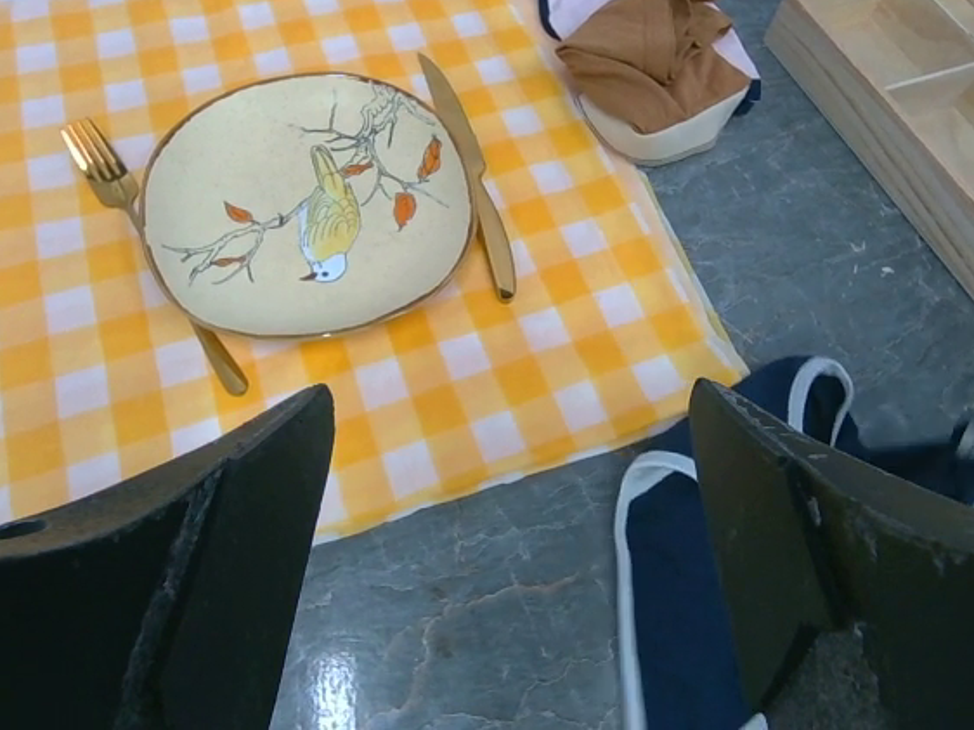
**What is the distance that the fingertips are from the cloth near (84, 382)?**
318 mm

